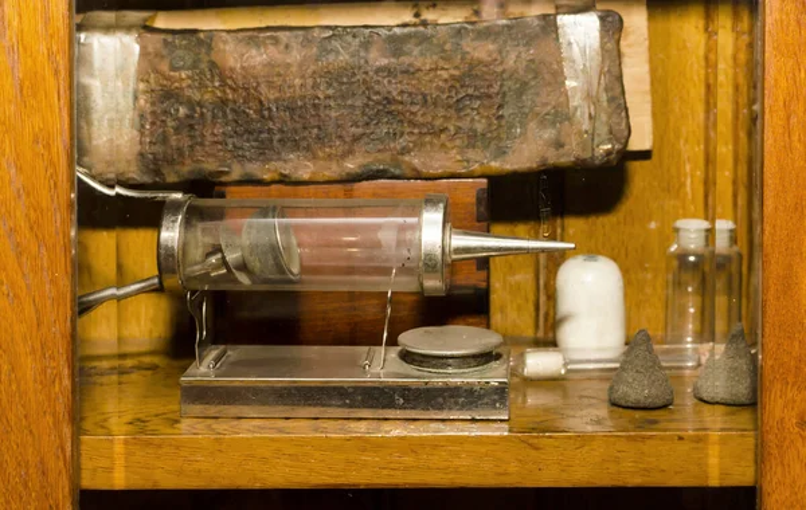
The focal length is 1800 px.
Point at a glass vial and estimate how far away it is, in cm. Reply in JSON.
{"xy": [689, 293], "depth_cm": 74.0}
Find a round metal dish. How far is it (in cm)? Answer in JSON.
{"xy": [450, 341], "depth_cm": 69.9}
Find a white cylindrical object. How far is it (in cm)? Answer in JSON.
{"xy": [590, 309], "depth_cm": 74.3}
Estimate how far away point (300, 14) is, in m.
0.72
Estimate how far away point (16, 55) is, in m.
0.64
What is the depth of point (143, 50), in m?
0.74
